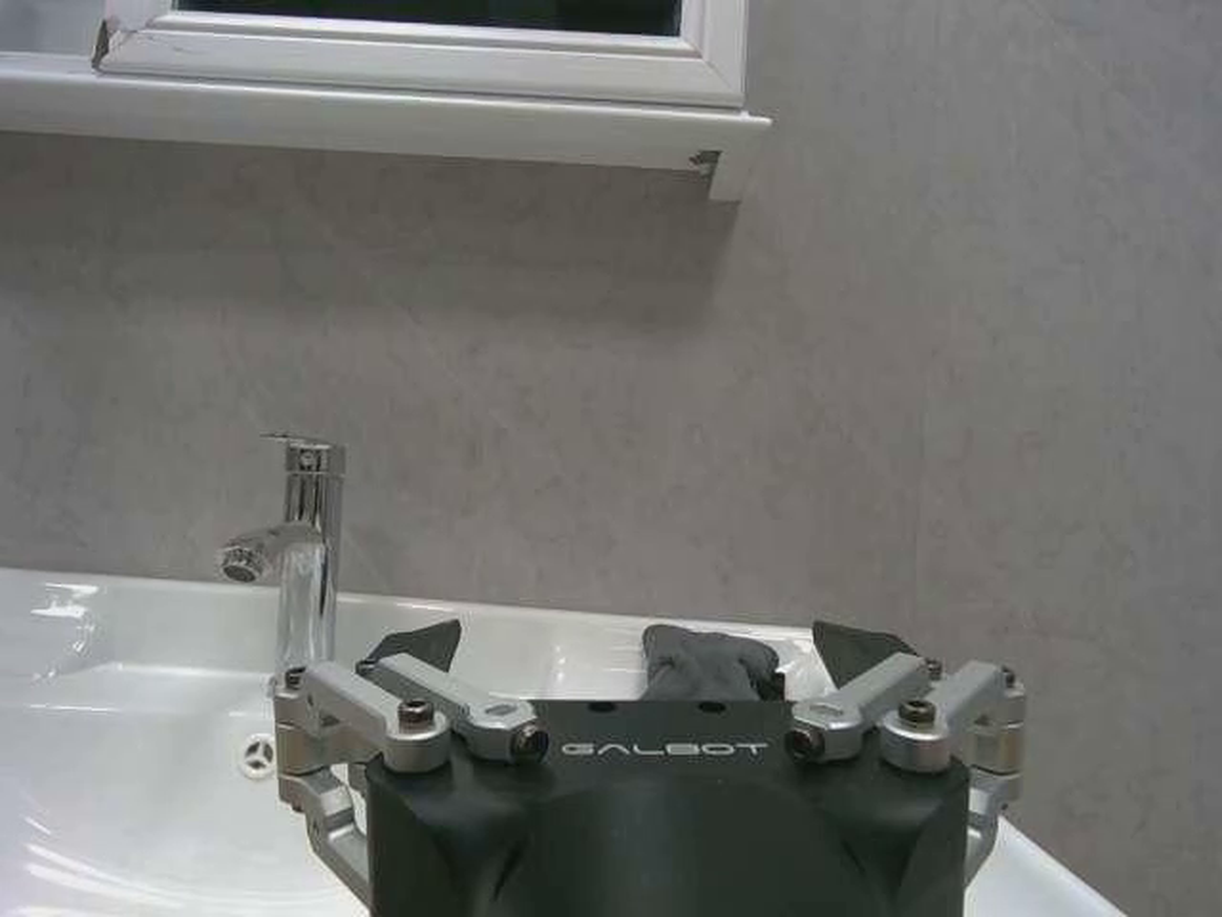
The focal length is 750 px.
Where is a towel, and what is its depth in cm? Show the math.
Position in the image: (711, 663)
Edge pixels: (644, 662), (778, 662)
Apparent size = 778 − 644 = 134 px
True size ≈ 10.1 cm
Depth = focal length × true size / apparent size = 750 × 10.1 / 134 = 56.5 cm
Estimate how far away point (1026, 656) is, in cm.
62.5
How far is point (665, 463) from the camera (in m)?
0.640
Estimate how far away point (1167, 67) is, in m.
0.637
